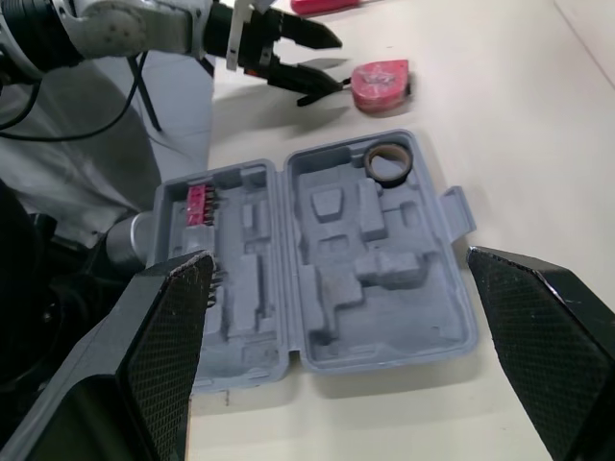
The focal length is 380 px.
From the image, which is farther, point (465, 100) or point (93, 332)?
point (465, 100)

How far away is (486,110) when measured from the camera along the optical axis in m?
0.356

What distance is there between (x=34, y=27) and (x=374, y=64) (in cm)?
30.8

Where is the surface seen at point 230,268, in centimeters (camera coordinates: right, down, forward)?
(-6.8, 3.4, 32.0)

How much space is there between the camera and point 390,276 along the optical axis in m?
0.282

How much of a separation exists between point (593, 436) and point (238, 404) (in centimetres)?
25.0

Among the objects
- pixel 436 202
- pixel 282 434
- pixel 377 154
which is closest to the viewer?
pixel 282 434

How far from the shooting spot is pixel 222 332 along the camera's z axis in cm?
28.9

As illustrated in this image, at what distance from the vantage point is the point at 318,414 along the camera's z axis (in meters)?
0.256

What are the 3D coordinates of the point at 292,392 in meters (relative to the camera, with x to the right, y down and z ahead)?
(-0.012, 0.117, 0.267)

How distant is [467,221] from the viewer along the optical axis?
0.887ft

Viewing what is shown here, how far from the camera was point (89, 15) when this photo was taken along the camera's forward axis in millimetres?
317

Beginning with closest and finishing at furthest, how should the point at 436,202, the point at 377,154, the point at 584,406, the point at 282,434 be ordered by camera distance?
the point at 584,406 → the point at 282,434 → the point at 436,202 → the point at 377,154

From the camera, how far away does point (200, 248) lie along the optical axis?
0.324 meters

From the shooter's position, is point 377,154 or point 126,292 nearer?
point 126,292

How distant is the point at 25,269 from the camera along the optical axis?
0.298 m

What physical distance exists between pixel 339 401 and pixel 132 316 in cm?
22.4

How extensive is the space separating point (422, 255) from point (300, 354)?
0.391 ft

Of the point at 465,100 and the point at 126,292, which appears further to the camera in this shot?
the point at 465,100

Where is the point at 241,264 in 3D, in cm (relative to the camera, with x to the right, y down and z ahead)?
(-5.6, 2.9, 31.1)

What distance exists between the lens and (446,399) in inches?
9.61

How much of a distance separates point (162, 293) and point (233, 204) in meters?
0.291

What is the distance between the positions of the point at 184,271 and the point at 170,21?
34.0cm
